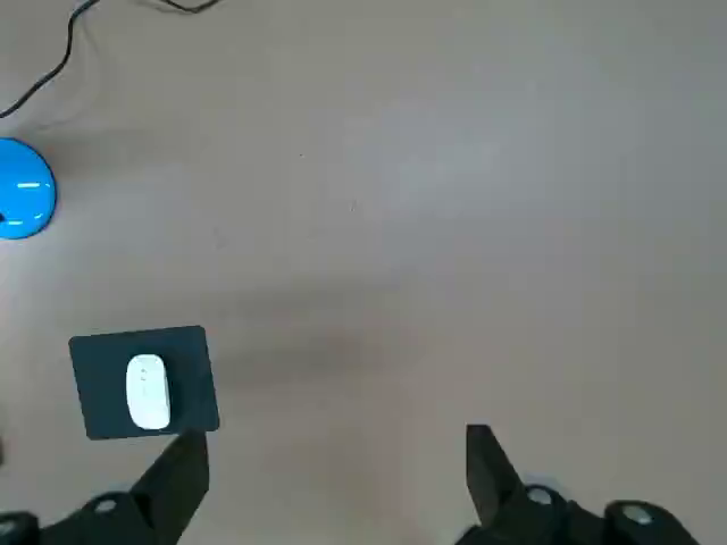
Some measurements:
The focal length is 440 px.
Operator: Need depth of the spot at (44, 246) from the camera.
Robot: 639 mm
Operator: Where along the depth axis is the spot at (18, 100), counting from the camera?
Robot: 615 mm
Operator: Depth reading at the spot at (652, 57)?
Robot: 588 mm
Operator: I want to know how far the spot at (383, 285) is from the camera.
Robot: 638 mm
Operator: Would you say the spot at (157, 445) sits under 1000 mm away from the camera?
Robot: yes
